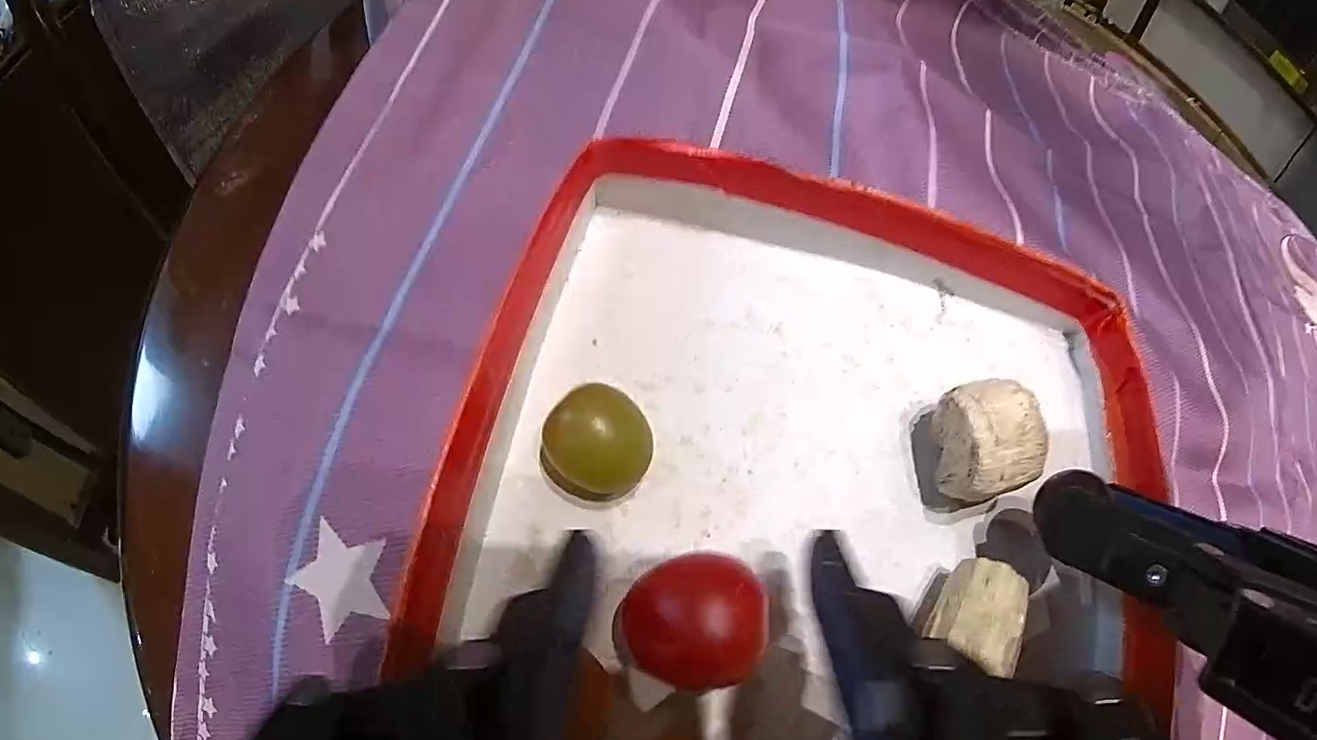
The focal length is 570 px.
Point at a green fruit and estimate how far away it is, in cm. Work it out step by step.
Position in the image: (597, 443)
Edges: (555, 404), (636, 485)
Size in pixels = sqrt((636 - 555)**2 + (485 - 404)**2) = 115 px
Real size ~ 2.8 cm
Depth = focal length * real size / size in pixels = 570 * 2.8 / 115 = 13.9 cm
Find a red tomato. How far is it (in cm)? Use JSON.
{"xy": [693, 620], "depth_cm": 11.1}
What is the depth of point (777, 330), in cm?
17.4
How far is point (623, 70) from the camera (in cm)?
18.9
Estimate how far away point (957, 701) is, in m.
0.065
